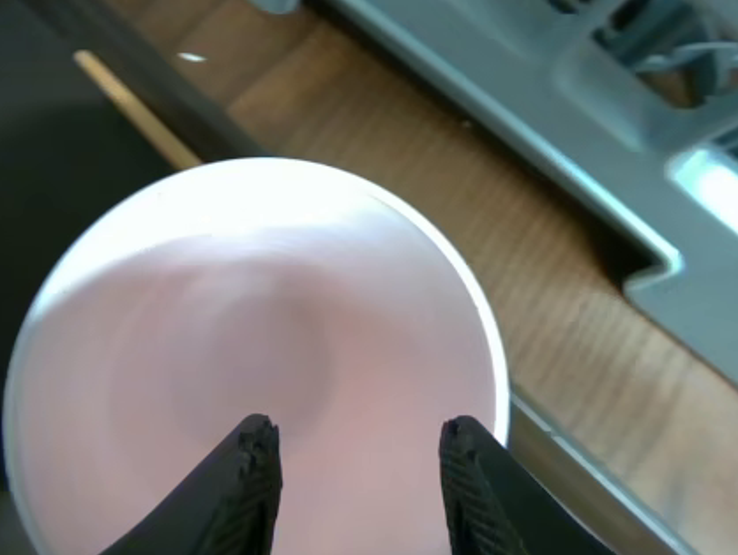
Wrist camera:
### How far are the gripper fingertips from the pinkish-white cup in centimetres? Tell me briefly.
The pinkish-white cup is 6.1 cm away.

